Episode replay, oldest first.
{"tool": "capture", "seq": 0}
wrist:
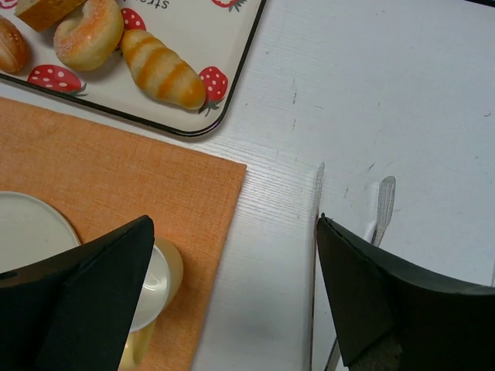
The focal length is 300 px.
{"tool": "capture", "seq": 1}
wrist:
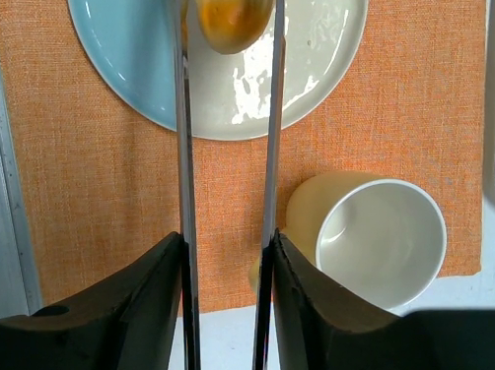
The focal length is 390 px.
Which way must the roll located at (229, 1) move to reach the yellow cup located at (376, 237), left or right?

Right

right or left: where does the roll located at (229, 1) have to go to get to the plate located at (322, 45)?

Right

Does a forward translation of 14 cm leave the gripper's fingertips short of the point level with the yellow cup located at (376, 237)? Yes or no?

No

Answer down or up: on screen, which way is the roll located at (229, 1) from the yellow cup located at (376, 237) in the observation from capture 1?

Up

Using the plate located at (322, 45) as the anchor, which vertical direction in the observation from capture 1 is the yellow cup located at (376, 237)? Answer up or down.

Down

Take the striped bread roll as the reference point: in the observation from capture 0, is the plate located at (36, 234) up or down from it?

Down

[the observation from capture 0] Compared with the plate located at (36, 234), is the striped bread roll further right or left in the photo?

Right

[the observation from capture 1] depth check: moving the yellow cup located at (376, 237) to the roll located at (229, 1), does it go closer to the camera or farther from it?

Closer

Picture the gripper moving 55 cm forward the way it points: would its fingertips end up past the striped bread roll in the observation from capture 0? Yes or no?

Yes

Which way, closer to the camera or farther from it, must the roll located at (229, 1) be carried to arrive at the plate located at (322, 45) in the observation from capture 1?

Farther

